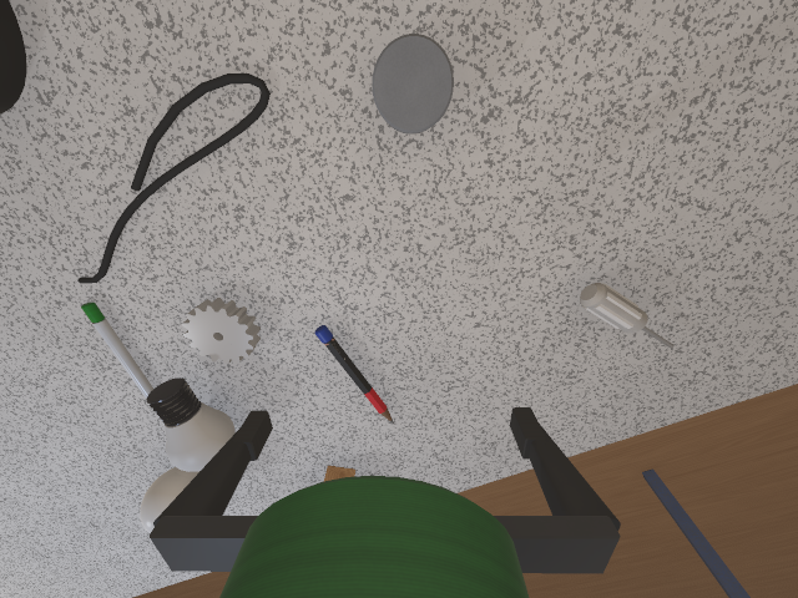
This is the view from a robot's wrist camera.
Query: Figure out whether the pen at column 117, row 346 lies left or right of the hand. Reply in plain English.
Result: Left for the pen at column 117, row 346.
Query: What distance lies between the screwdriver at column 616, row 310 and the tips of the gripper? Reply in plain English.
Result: 15.8 centimeters in a straight line.
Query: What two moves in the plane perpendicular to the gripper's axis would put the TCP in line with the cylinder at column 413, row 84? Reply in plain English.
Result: Shift 1.0 centimeters right and 13.8 centimeters up.
